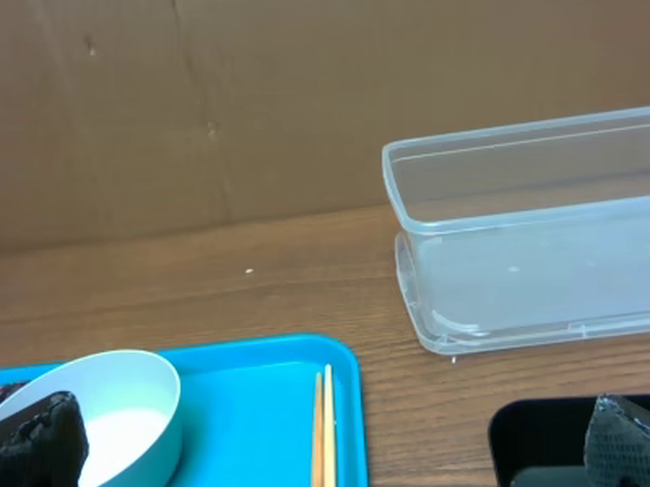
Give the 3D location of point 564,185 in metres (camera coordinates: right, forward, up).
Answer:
(0.228, 0.494, 0.055)

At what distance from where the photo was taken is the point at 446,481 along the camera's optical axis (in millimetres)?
290

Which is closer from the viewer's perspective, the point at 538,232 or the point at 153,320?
the point at 538,232

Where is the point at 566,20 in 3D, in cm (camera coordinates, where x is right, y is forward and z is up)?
(24.8, 52.8, 23.0)

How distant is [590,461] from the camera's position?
0.310 feet

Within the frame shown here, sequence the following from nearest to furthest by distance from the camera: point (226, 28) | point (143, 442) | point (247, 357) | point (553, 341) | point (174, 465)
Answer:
point (174, 465) < point (143, 442) < point (553, 341) < point (247, 357) < point (226, 28)

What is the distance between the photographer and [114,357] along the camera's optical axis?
0.360 meters

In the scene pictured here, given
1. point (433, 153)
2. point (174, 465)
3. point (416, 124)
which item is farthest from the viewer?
point (416, 124)

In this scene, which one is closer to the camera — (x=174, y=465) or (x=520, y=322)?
(x=174, y=465)

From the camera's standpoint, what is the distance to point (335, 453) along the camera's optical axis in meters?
0.314

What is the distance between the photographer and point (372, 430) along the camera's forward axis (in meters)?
0.330

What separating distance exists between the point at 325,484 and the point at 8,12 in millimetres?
551

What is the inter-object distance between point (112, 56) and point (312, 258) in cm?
30.3

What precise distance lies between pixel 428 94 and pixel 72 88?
15.34 inches

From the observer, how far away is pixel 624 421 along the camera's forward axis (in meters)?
0.083

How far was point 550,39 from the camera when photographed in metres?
0.538

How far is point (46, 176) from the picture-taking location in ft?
2.062

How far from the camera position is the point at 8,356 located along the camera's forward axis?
18.43 inches

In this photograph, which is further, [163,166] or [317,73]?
[163,166]

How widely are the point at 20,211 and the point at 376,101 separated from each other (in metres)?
0.456

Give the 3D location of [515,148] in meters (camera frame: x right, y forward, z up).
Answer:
(0.175, 0.476, 0.087)

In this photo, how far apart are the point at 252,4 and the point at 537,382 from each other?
17.16 inches

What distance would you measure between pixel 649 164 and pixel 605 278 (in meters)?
0.195
